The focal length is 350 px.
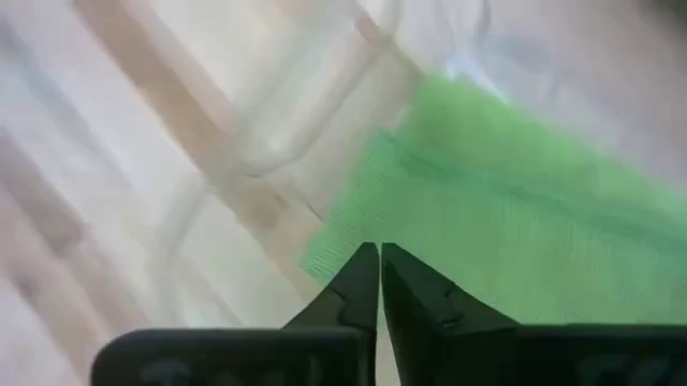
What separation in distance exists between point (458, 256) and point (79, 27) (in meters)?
0.270

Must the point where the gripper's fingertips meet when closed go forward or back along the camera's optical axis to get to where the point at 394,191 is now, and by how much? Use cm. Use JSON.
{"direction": "forward", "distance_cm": 7.3}

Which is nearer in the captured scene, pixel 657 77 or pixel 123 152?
pixel 657 77

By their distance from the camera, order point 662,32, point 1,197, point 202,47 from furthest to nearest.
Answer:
point 1,197
point 202,47
point 662,32

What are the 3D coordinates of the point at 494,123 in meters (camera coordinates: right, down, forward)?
(0.073, -0.034, 0.169)

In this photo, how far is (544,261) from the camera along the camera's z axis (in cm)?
16.7

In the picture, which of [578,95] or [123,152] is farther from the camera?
[123,152]

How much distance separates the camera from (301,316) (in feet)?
0.204

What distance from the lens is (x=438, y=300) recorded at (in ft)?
0.221

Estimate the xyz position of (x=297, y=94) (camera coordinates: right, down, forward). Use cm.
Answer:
(-2.6, -5.5, 19.2)

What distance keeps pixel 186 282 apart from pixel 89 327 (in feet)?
0.289

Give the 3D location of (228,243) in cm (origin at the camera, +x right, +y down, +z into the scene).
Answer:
(-7.0, 3.0, 20.8)

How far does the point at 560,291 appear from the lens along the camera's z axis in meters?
0.165

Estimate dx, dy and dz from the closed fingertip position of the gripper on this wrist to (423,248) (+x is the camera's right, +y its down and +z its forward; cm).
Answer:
(3.0, 0.9, 7.1)

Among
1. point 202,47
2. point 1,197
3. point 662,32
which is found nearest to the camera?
point 662,32

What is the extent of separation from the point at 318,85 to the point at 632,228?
0.550ft

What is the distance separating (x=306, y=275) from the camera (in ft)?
0.651

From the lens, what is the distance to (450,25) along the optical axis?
17.1 cm

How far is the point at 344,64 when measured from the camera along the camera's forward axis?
0.606 feet

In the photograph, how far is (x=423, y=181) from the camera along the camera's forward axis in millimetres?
178

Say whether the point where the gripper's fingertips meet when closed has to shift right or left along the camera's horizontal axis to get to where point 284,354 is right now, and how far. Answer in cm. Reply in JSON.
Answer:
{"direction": "left", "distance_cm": 1.6}

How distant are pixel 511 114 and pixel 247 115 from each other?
0.460 feet

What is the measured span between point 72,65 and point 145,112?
64 millimetres

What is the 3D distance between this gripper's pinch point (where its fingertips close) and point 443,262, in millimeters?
81

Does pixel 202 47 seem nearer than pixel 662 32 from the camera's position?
No

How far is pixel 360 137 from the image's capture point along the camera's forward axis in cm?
18.6

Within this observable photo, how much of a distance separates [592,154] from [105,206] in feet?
0.924
